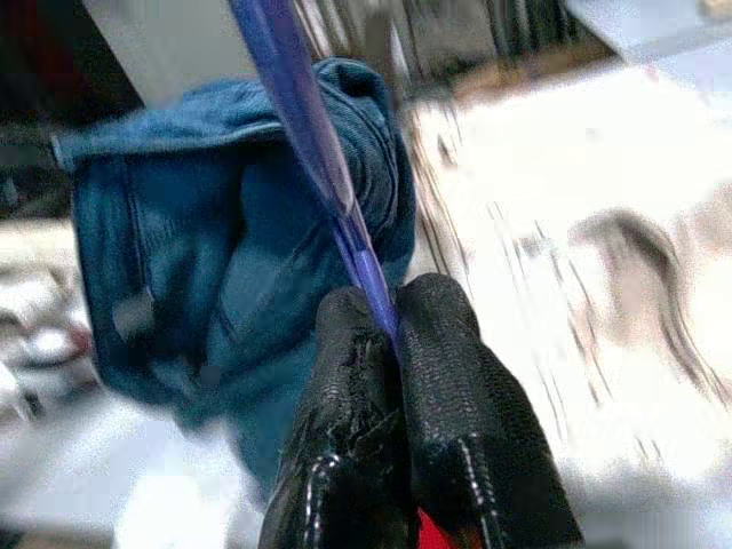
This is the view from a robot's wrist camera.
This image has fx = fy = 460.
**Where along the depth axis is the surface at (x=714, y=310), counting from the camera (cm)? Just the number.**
23.4

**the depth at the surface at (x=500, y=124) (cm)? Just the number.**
36.7

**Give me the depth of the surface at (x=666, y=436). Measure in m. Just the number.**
0.203

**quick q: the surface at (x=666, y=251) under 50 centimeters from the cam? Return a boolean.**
True

